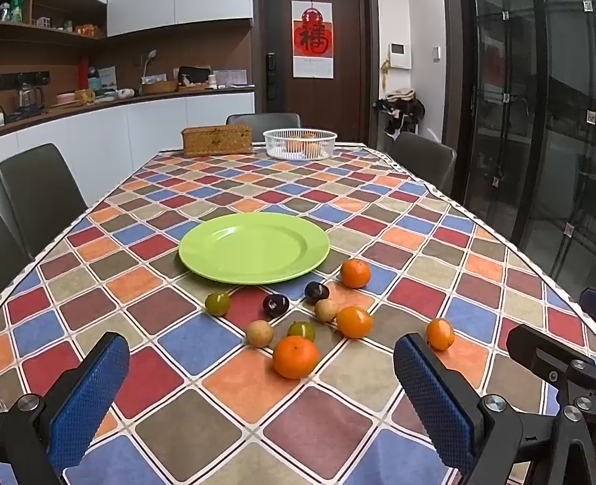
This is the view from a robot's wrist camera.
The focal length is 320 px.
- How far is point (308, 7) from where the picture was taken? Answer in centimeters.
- About 210.6 centimeters.
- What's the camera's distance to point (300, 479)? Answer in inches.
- 7.4 inches from the camera.
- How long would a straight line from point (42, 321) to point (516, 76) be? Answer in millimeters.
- About 2085 millimeters apart.
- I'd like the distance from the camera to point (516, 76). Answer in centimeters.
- 129.4 centimeters, roughly.
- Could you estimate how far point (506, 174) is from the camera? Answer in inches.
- Maybe 61.2 inches.
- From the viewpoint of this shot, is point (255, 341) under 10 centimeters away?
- nope
